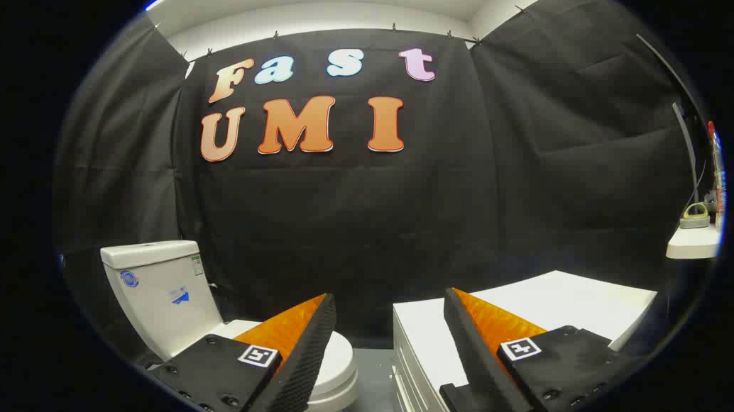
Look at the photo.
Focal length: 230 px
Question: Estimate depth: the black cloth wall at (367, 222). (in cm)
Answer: 115.3 centimeters

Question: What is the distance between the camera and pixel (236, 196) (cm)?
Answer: 117.8 centimeters

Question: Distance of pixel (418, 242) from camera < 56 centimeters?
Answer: no

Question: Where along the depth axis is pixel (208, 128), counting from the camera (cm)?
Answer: 116.1 centimeters

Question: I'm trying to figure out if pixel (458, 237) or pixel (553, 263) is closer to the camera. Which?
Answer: pixel (553, 263)

